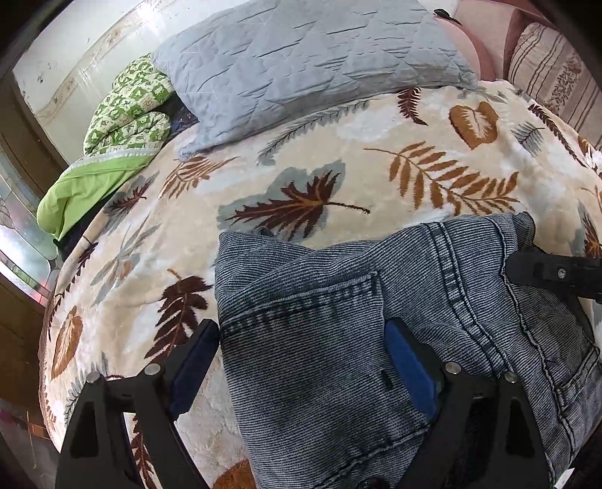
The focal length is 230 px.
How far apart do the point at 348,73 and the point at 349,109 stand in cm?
7.1

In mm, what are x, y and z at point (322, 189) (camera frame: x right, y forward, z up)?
(23, 226, 70)

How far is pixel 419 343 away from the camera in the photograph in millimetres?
79

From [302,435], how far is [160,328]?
162 mm

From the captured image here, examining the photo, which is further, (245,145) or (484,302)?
(245,145)

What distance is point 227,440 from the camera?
11.4 centimetres

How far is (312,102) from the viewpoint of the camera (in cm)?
32.5

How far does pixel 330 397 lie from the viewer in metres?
0.09

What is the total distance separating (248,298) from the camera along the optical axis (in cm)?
10.3

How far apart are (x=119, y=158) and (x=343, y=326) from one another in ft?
1.77

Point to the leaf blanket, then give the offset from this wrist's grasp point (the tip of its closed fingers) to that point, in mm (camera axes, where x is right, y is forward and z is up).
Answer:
[339,158], offset (46, 121, 153)

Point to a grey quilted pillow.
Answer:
[301, 56]

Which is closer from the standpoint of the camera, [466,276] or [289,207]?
[466,276]

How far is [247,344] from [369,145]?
26.2 cm

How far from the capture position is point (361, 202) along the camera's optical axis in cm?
20.3

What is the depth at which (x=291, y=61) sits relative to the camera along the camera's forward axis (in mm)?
288

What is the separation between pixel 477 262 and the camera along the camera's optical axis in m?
0.09

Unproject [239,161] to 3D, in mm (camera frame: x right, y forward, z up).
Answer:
(-90, 313, 144)

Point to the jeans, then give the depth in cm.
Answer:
(339,339), 9.6 cm

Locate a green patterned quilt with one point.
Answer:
(124, 113)

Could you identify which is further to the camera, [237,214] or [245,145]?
[245,145]
